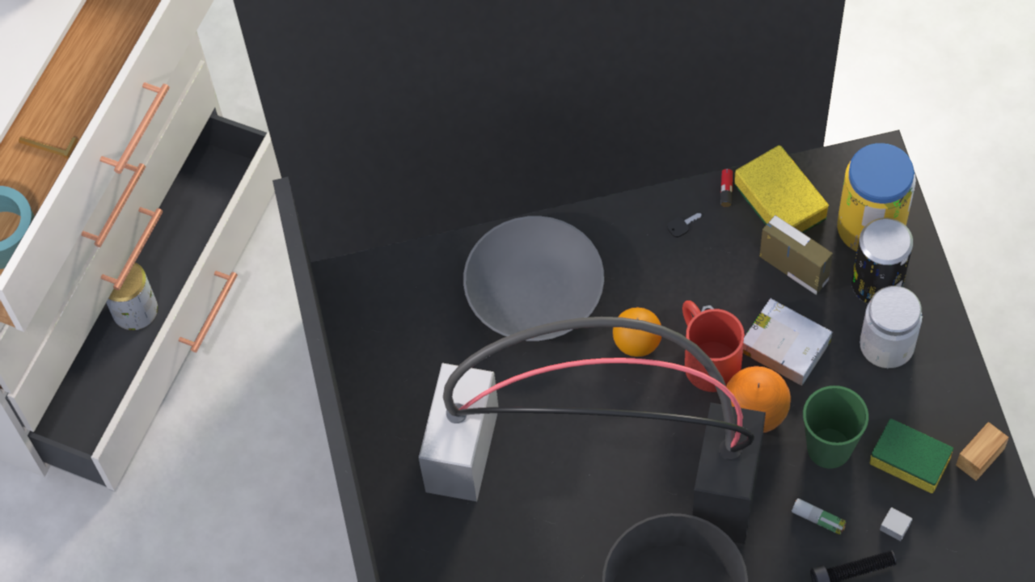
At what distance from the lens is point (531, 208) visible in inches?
138.36

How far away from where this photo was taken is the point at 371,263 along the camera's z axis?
2.96 m

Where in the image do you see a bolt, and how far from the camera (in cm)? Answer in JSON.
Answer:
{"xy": [853, 567], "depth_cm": 271.9}

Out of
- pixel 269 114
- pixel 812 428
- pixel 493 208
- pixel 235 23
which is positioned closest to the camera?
pixel 812 428

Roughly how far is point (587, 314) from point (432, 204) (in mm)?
621

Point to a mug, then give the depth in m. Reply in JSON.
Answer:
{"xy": [715, 342], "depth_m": 2.885}

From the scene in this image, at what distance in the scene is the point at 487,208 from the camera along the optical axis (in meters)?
3.48

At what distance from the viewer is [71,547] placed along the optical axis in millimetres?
3501

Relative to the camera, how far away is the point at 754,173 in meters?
2.96

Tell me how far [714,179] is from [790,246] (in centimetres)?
18.4

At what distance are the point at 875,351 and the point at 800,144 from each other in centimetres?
76.9

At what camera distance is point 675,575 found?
2744 millimetres

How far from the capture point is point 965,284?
3.64 meters

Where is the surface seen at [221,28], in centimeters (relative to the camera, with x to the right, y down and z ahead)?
(-51.4, -45.5, 393.1)

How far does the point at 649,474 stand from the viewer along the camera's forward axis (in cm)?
281.1

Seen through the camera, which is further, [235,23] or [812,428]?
[235,23]

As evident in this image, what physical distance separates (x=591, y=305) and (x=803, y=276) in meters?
0.27

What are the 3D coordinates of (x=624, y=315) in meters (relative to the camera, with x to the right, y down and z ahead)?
(0.135, 0.031, 2.855)

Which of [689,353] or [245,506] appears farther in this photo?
[245,506]
